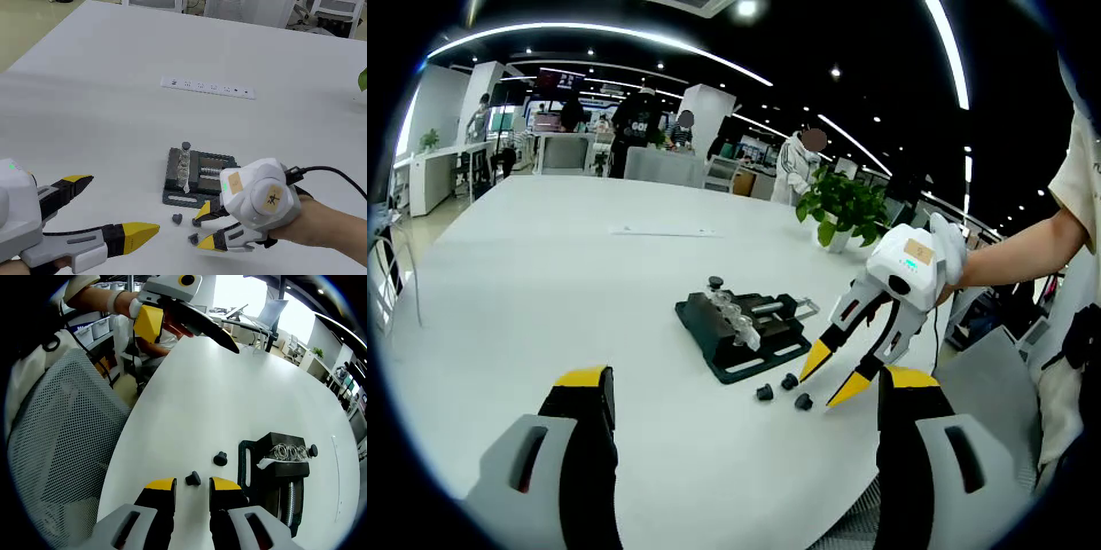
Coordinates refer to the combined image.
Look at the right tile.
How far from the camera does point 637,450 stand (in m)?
0.140

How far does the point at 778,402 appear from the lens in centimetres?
23.3

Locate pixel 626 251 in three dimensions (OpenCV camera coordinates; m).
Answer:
(-0.223, -0.026, 0.426)

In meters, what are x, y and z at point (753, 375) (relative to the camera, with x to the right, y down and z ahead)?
(0.013, 0.129, 0.259)

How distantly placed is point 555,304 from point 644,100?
2.544 metres

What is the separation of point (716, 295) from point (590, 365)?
0.171 m

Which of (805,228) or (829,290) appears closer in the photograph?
(829,290)

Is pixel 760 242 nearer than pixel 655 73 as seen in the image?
Yes

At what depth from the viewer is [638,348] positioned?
242 millimetres

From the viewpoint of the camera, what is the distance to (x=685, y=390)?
21.6cm

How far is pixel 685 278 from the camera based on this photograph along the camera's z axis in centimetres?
40.8

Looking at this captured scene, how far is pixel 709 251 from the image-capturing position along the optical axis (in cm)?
54.2

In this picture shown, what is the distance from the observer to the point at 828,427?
21.1 cm

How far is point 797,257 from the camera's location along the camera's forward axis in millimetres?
687

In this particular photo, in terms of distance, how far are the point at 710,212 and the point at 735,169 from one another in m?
2.793

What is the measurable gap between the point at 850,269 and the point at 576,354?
0.781 meters

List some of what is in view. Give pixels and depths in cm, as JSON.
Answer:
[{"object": "vise", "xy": [740, 327], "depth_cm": 25.9}]

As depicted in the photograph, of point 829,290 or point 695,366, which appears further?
point 829,290
